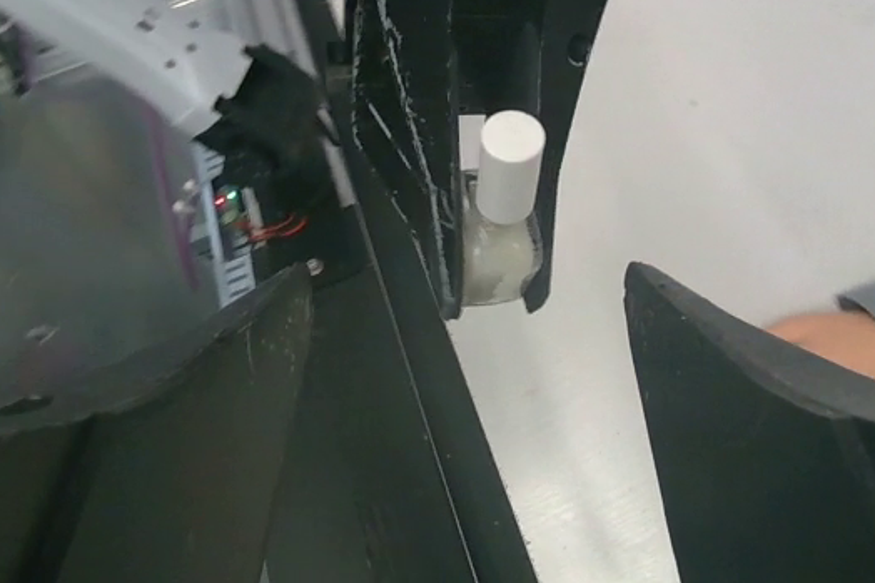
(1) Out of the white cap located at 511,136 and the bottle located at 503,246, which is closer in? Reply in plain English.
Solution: Out of the white cap located at 511,136 and the bottle located at 503,246, closest to the camera is the white cap.
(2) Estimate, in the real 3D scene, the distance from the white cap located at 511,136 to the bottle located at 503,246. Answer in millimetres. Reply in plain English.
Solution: The straight-line distance between the white cap located at 511,136 and the bottle located at 503,246 is 37 mm.
